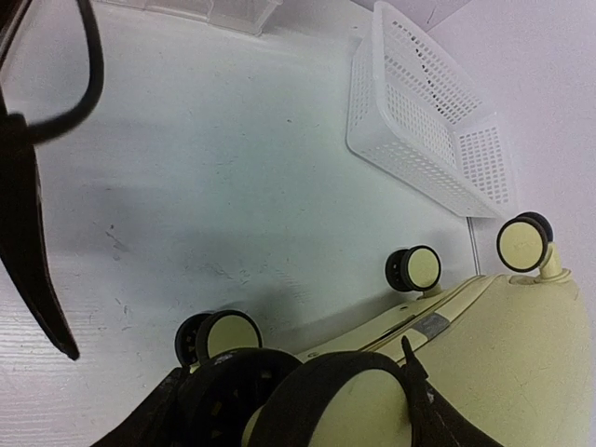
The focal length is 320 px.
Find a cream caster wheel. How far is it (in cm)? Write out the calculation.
Location: (413, 269)
Edges: (413, 247), (413, 290)
Apparent size = 290 − 247 = 43 px
Real size ≈ 5.0 cm
Distance from the camera = focal length × real size / apparent size = 320 × 5.0 / 43 = 37.2 cm
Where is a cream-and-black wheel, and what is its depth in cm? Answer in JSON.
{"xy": [228, 330], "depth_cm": 22.1}
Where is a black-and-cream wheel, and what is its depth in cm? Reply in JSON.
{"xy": [220, 396], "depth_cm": 7.6}
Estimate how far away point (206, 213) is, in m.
0.290
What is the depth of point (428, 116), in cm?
55.9
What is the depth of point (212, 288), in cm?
27.6
